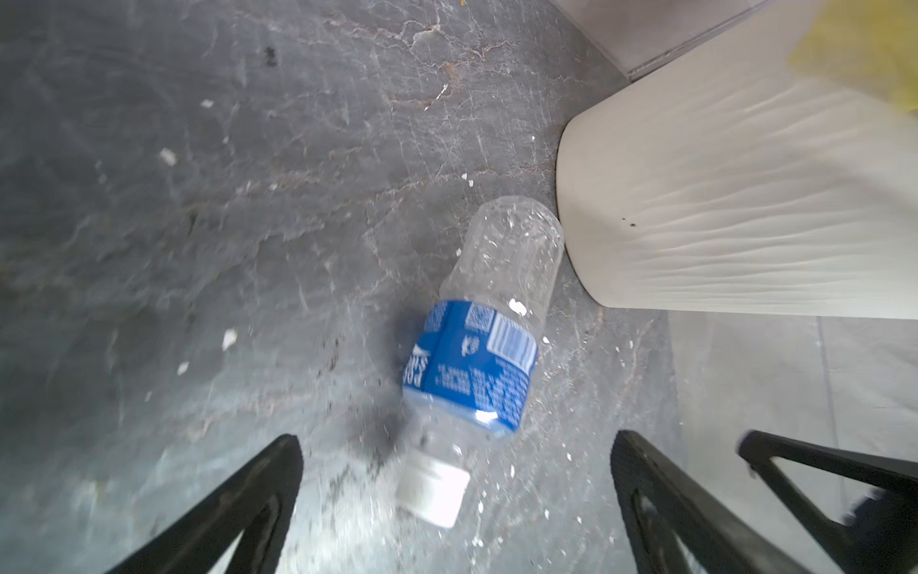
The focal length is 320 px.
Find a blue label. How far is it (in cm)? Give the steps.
Position in the image: (473, 355)
Edge pixels: (420, 335), (529, 383)
Apparent size = sqrt((529 - 420)^2 + (383 - 335)^2) = 119 px
True size: about 5.8 cm
Depth = focal length * true size / apparent size = 320 * 5.8 / 119 = 15.6 cm
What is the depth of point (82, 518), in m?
0.10
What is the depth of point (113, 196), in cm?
11.2
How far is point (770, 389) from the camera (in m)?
0.51
